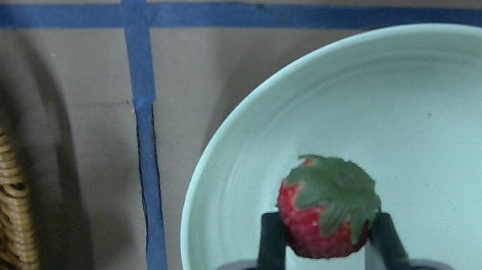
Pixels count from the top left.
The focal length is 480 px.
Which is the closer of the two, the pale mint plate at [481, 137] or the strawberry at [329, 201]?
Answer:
strawberry
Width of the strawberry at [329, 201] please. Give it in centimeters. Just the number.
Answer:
3.1
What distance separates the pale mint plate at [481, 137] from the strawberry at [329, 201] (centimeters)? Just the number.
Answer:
10.2
